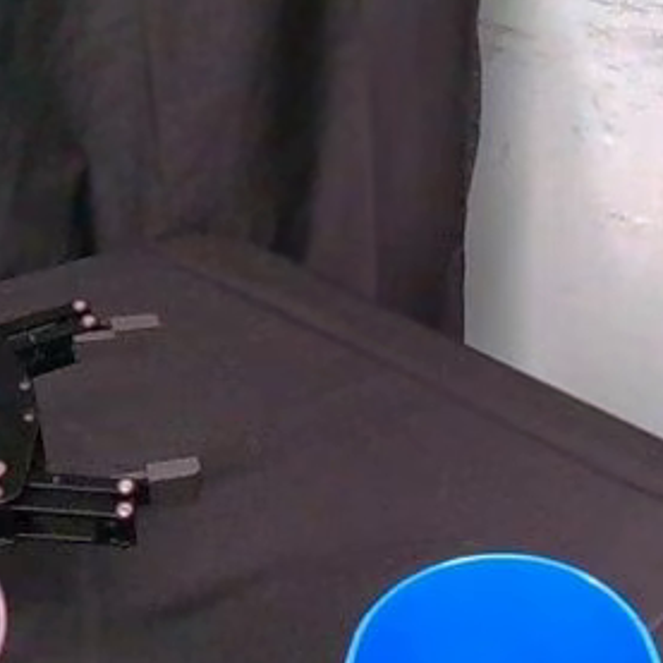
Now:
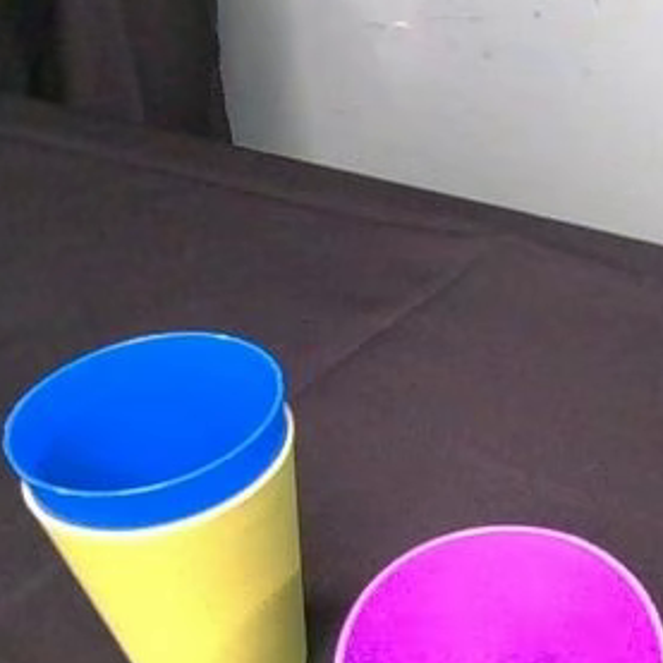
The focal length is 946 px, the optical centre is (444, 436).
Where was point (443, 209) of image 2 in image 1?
out of view
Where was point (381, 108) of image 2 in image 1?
[608, 293]
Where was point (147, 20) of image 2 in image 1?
[397, 187]
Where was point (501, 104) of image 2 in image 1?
out of view
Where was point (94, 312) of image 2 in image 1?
[351, 551]
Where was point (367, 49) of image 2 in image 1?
[604, 236]
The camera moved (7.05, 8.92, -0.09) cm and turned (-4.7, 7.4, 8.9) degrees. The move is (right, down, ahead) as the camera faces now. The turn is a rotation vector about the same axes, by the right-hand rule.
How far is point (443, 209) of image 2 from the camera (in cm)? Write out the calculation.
Match in image 1: out of view, so can't triangulate
Estimated depth ≈ 51.6 cm
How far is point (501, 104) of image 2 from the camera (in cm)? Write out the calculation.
Match in image 1: out of view, so can't triangulate
Estimated depth ≈ 80.1 cm
